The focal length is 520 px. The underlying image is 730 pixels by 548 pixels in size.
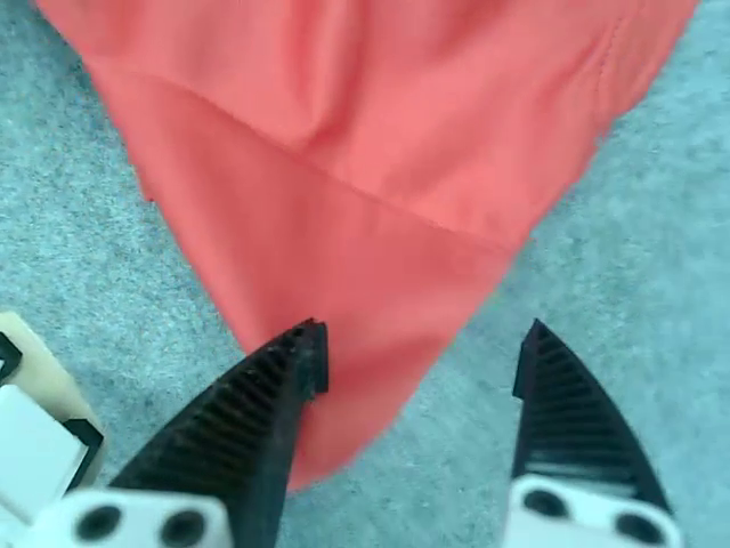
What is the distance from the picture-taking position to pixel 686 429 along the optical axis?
0.284 m

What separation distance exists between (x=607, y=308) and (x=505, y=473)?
105 millimetres

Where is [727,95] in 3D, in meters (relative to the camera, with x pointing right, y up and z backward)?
(0.153, 0.071, -0.214)

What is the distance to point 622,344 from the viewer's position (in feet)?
0.840

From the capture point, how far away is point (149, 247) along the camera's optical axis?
213 mm

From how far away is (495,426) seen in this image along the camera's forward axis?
0.270 m

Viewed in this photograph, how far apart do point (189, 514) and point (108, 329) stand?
0.173 metres

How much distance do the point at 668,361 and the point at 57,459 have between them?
28.2cm

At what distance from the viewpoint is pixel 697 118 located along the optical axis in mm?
216

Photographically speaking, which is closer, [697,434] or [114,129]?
[114,129]

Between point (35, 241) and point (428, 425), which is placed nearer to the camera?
point (35, 241)

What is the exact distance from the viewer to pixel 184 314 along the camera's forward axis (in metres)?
0.226

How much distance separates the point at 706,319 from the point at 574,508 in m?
0.232

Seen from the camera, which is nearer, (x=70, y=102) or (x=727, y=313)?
(x=70, y=102)

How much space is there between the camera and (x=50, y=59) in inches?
7.19

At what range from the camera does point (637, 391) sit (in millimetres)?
268

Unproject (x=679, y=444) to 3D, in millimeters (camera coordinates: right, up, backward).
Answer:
(177, -98, -287)

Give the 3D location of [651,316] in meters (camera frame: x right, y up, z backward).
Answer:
(0.142, -0.024, -0.252)

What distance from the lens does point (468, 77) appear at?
0.188 m

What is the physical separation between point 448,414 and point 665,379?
0.371ft

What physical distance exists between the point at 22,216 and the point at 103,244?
3.1 cm
